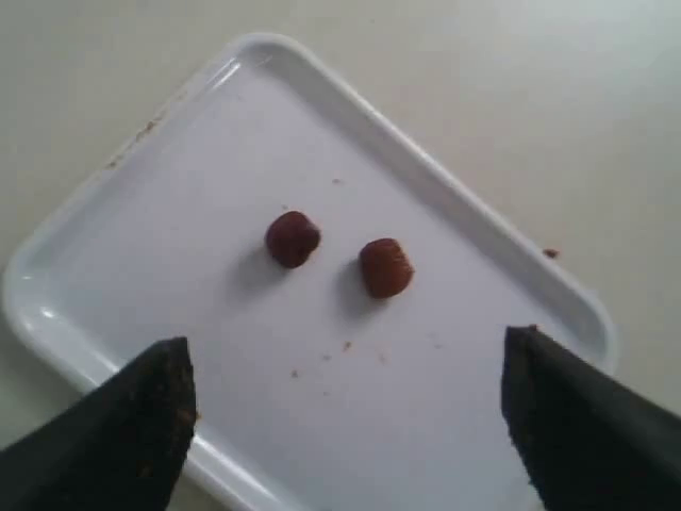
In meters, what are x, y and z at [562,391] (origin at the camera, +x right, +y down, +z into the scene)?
(0.039, 0.028, 0.091)

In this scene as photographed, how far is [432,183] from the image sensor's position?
11.33 inches

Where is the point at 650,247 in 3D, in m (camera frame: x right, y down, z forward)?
(0.184, 0.010, 0.312)

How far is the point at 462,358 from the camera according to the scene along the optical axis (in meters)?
0.276

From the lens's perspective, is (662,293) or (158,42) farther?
(662,293)

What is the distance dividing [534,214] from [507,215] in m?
0.017

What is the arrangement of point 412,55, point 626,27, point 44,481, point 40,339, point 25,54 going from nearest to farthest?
1. point 44,481
2. point 40,339
3. point 25,54
4. point 412,55
5. point 626,27

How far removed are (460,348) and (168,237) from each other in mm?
159

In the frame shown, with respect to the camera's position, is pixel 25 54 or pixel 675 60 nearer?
pixel 25 54

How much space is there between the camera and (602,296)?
0.300 meters

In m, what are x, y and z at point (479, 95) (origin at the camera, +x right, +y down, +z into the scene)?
(0.082, -0.079, 0.307)

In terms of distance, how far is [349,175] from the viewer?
0.918ft

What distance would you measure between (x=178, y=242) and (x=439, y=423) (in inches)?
6.28

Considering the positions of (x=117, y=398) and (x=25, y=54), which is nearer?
(x=117, y=398)

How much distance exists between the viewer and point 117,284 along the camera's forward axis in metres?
0.248

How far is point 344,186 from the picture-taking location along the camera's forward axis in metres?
0.278

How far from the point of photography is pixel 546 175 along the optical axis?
1.006 ft

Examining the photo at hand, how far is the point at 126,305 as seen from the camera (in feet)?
0.811

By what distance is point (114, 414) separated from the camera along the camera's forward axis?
0.278ft

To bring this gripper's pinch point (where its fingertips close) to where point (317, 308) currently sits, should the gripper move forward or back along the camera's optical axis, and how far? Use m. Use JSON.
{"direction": "forward", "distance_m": 0.145}

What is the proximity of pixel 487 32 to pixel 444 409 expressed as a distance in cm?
21.8

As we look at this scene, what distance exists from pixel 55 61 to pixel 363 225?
0.173 m

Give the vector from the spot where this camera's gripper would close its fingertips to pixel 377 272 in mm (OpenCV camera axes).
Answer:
(17, -12, 135)

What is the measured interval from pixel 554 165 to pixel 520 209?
0.036m

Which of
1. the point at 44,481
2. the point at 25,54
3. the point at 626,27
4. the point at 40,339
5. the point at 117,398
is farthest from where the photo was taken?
the point at 626,27

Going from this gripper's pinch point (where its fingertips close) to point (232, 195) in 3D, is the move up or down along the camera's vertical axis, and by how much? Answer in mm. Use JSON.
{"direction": "up", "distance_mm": 50}

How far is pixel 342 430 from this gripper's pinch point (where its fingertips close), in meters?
0.153
